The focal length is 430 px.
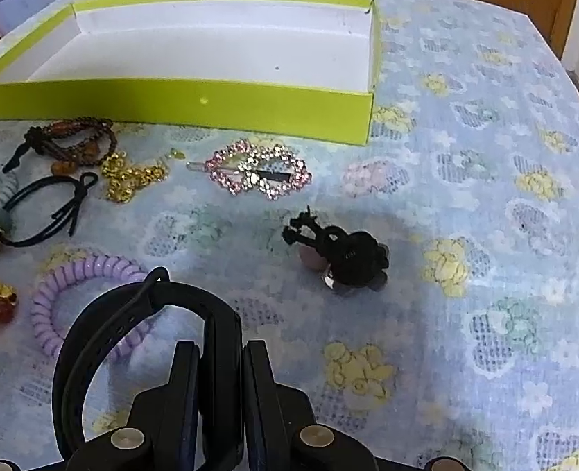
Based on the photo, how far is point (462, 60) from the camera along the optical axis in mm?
299

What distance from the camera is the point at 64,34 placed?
1.059 ft

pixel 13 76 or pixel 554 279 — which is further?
pixel 13 76

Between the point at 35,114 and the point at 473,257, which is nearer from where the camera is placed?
the point at 473,257

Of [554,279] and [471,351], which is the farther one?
[554,279]

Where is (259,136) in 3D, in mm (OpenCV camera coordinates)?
(-15, -54, 230)

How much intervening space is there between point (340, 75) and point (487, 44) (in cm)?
16.7

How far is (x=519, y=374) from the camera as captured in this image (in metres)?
0.144

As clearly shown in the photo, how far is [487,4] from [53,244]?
49.0 cm

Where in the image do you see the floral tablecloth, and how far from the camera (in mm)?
(532, 234), 188 mm

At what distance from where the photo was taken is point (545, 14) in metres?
1.019

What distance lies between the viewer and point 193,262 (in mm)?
175

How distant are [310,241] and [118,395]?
8.9 cm

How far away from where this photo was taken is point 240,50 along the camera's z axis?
293 millimetres

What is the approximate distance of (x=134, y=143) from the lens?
0.226 m

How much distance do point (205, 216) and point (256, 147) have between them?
0.054 meters

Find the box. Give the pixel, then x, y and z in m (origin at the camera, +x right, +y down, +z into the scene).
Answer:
[178,103], at (-0.060, -0.074, 0.223)

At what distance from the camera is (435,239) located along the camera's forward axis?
0.607 feet

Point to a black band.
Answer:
[143,310]

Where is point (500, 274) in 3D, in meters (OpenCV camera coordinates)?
(0.095, 0.016, 0.173)
